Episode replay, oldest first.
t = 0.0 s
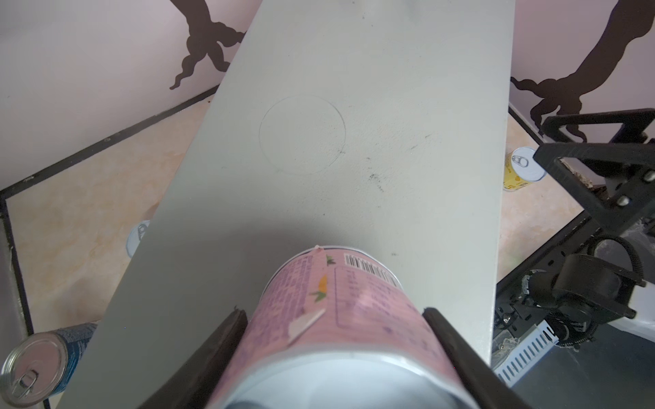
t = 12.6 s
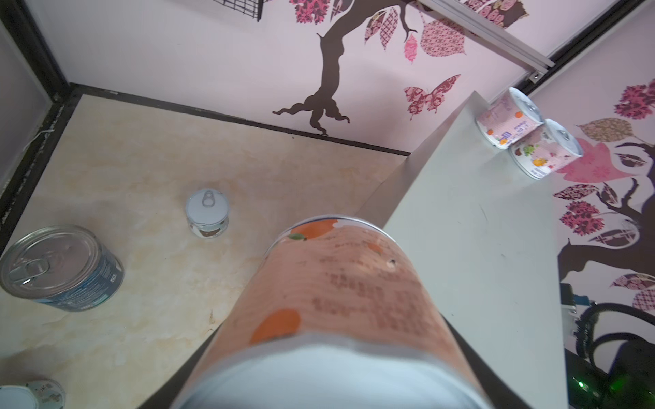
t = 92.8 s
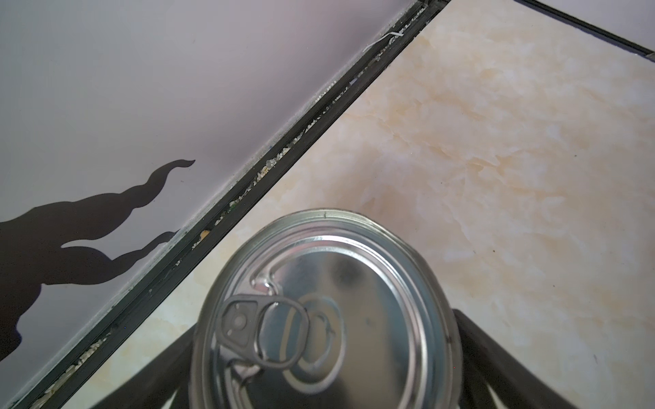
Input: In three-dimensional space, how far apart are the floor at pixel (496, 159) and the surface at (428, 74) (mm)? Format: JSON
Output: {"value_mm": 108}
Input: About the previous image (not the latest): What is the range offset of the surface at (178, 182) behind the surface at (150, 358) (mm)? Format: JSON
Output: {"value_mm": 141}
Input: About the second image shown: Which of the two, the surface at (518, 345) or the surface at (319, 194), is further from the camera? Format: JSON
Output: {"value": "surface at (319, 194)"}
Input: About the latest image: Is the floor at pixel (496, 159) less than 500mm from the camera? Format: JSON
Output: {"value": true}
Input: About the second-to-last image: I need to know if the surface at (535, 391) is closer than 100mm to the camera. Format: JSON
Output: {"value": false}
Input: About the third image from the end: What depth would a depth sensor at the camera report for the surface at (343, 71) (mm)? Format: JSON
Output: {"value_mm": 176}
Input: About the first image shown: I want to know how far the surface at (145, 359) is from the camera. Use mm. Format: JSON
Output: {"value_mm": 120}
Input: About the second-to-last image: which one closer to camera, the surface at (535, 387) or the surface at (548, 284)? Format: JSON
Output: {"value": "surface at (535, 387)"}
